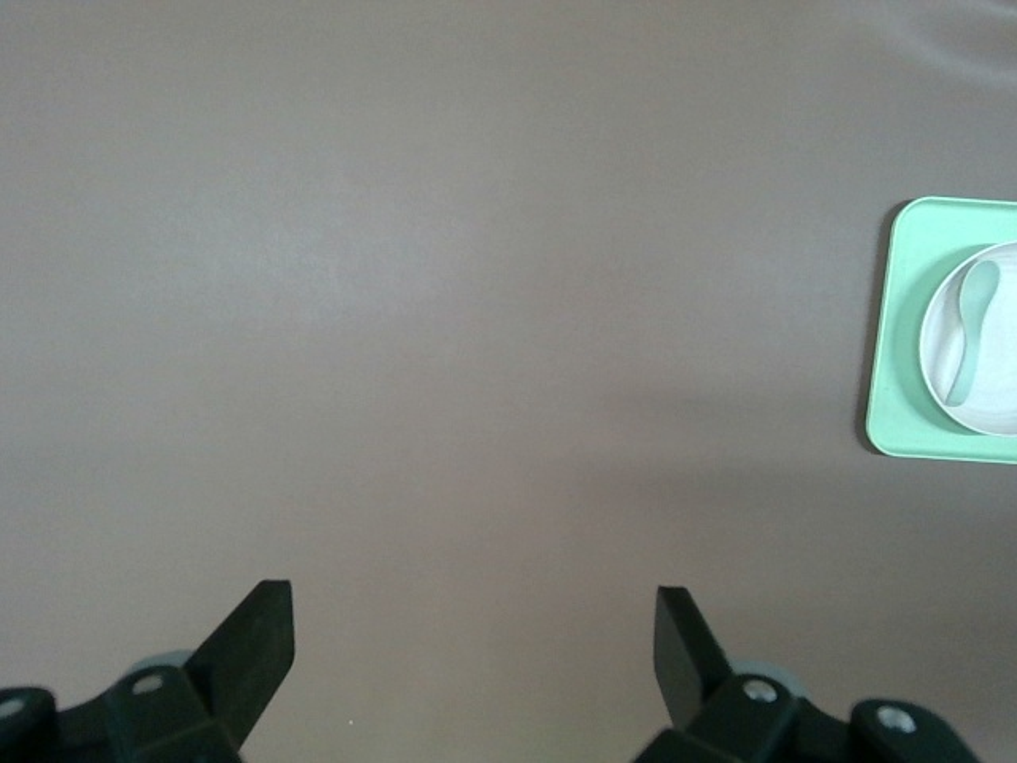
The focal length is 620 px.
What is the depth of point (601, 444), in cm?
64.7
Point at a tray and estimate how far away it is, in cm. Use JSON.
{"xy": [938, 231], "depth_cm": 62.1}
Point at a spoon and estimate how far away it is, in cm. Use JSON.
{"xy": [979, 285], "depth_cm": 61.1}
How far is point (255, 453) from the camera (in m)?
0.65
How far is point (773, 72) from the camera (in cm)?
60.9
